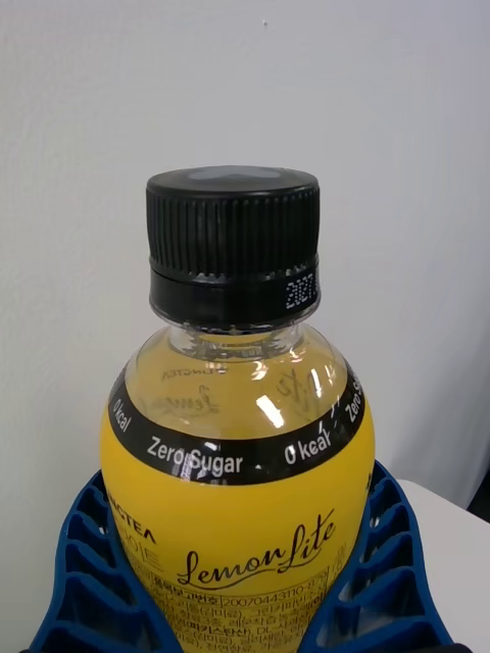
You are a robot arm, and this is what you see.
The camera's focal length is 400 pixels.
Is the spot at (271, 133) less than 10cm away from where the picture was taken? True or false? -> False.
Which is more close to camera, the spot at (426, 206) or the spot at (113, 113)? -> spot at (113, 113)
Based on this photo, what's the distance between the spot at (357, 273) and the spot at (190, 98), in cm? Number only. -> 21.1
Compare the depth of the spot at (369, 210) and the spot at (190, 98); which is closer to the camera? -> spot at (190, 98)
